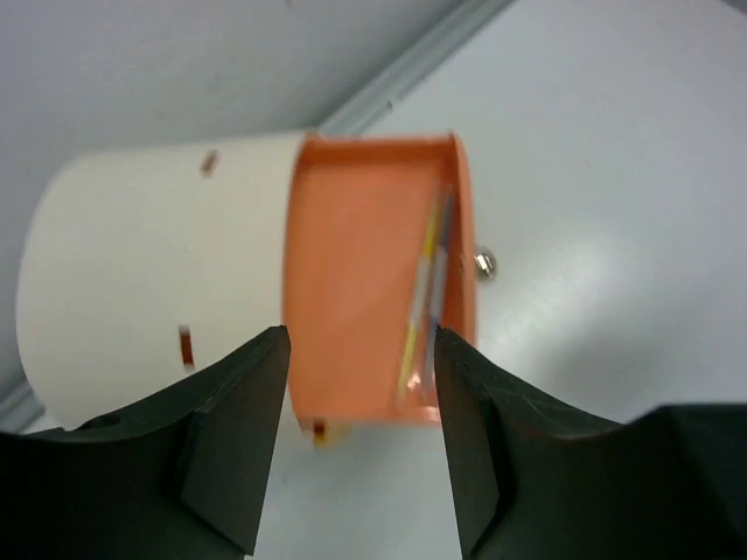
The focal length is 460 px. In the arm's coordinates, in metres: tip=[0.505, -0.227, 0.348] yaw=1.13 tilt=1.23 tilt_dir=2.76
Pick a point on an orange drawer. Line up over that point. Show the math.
Orange drawer: pixel (351, 281)
Going straight down, the gripper lands at: (399, 388)
Offset right in the picture ≈ -0.031 m
Offset up in the picture ≈ 0.073 m
Picture right, in the arm's axes = (cos(yaw), sin(yaw)) = (cos(1.13), sin(1.13)) = (0.427, 0.904)
Picture up, in the arm's axes = (-sin(yaw), cos(yaw)) = (-0.904, 0.427)
Move = offset right × picture right + offset up × picture up = -0.031 × (0.427, 0.904) + 0.073 × (-0.904, 0.427) = (-0.079, 0.003) m
Target = tip + move = (0.505, -0.227) + (-0.079, 0.003) = (0.426, -0.224) m
Length of the move = √((-0.079)² + 0.003²) = 0.079 m
Lined up to begin with (within 0.02 m)? 0.079 ≥ 0.02, so no
